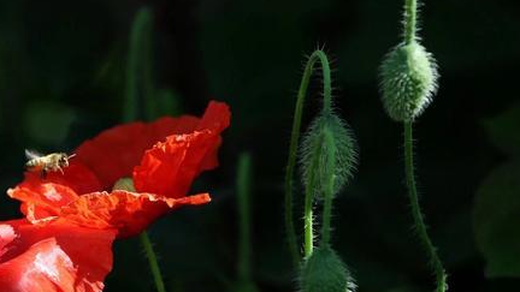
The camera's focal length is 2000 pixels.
1. From the camera, how far is the thin stem @ <295, 142>?
Approx. 53 cm
2. Need the farther of the spot at <110, 202> and the spot at <462, 55> from the camera.
The spot at <462, 55>
3. How far from the camera would you say the spot at <382, 3> is?
Approx. 74 cm
4. Distance, the thin stem @ <295, 142> to the spot at <273, 111>?
Approx. 21 cm
